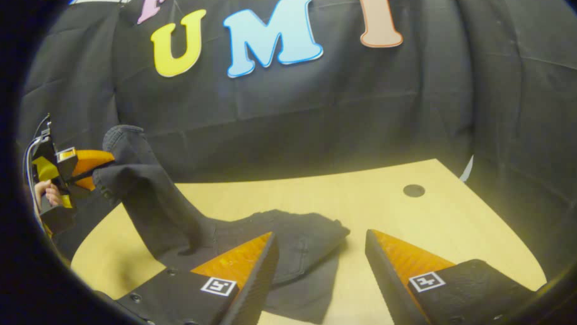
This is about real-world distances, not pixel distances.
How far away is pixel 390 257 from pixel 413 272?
0.91 inches

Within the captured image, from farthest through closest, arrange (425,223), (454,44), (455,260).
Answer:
1. (454,44)
2. (425,223)
3. (455,260)

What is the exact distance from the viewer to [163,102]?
74.9 centimetres

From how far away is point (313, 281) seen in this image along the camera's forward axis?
0.814 ft

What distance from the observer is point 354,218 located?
1.263 feet

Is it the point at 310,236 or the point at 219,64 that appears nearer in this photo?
the point at 310,236

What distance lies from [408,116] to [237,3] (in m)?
0.80

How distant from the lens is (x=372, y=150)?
2.137 feet

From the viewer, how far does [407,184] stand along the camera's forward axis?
43.7 centimetres

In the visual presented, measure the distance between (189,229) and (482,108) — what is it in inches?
34.21

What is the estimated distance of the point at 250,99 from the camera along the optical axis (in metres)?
0.64

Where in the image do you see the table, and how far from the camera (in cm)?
(439, 220), 29.8 cm

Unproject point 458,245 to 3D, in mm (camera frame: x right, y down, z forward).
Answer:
(278, 177, 226)

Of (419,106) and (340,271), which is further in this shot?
(419,106)

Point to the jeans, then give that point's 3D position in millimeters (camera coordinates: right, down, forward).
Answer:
(301, 248), at (14, 142, 268)

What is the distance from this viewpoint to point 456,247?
226mm

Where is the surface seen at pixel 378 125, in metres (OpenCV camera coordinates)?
(0.295, -0.137, 0.610)

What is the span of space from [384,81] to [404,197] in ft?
1.38

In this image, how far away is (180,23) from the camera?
593 mm
